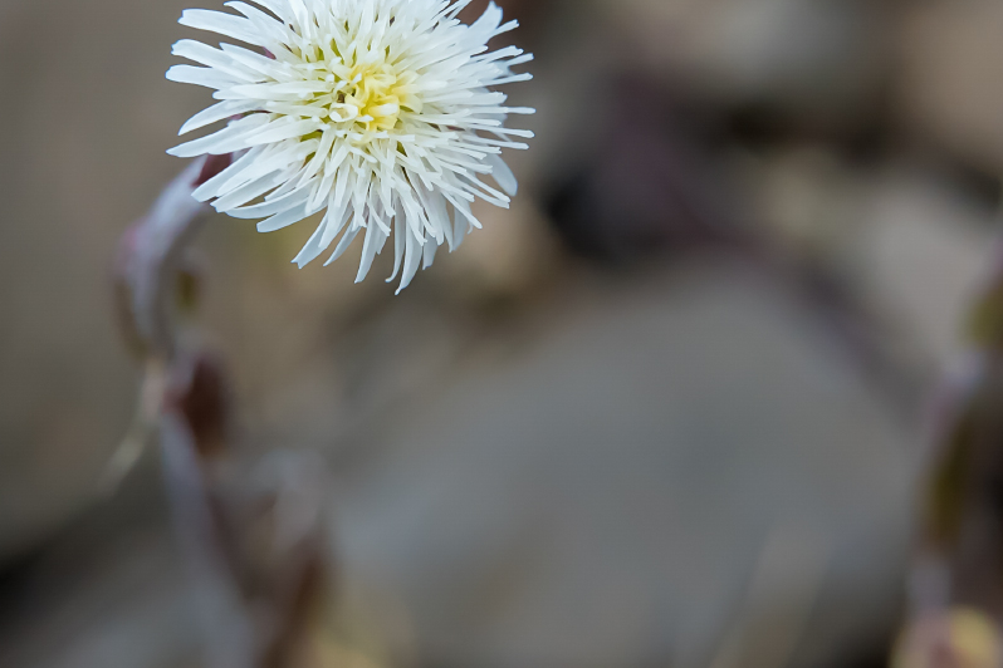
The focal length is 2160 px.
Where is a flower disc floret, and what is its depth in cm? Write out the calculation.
Position in the image: (357, 101)
Opposite edges: (182, 13), (514, 181)
Apparent span = √((514 - 182)² + (181 - 13)²) = 372 px
True span ≈ 1.7 cm
Distance = focal length × true span / apparent span = 2160 × 1.7 / 372 = 9.9 cm
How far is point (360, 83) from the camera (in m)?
0.10
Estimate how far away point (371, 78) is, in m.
0.10
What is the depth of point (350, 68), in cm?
9.9
